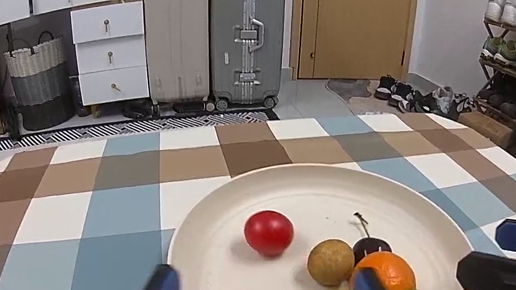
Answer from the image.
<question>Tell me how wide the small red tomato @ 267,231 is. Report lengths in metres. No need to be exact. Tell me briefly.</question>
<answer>Edge to edge, the small red tomato @ 267,231 spans 0.03 m.</answer>
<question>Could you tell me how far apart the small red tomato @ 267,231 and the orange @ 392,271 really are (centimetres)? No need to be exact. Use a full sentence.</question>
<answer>A string stretched from the small red tomato @ 267,231 to the orange @ 392,271 would measure 8 cm.</answer>
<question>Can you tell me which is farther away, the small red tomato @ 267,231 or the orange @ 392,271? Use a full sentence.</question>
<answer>Ranking the small red tomato @ 267,231 and the orange @ 392,271 by depth, the farther comes out as the small red tomato.</answer>
